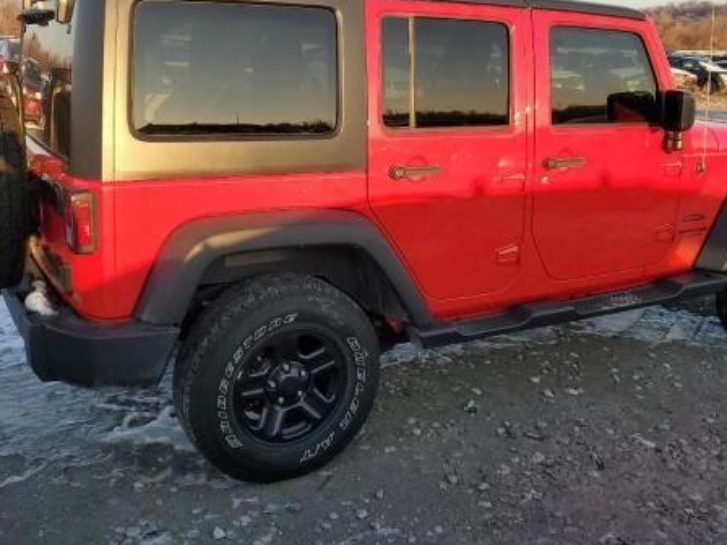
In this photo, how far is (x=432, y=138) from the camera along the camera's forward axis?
3180mm

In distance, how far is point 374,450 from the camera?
11.1 ft

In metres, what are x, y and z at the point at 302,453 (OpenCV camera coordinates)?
(-0.25, 0.74, 3.10)

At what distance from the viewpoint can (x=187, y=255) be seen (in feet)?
8.99

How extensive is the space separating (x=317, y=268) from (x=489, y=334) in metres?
0.89

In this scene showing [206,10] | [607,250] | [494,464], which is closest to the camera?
[206,10]

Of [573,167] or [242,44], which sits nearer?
[242,44]

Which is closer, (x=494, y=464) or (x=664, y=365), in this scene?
(x=494, y=464)

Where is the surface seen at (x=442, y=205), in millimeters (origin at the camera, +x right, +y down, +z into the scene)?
(349, -299, 3249)

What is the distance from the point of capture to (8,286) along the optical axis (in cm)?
317

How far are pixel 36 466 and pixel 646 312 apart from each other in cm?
385

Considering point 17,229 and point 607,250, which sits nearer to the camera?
point 17,229

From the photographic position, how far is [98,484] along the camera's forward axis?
10.1ft

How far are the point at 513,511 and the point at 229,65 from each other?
2.04 metres

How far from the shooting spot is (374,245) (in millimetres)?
3054

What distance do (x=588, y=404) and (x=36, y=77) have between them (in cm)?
304

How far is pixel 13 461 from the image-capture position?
3.24 m

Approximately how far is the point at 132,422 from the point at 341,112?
1.76 m

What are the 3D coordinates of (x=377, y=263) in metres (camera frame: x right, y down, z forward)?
(0.06, -0.04, 3.11)

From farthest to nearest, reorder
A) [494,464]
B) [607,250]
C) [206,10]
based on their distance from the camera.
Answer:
1. [607,250]
2. [494,464]
3. [206,10]

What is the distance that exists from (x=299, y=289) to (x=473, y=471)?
42.9 inches

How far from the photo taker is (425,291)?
3.35m

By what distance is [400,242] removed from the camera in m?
3.19
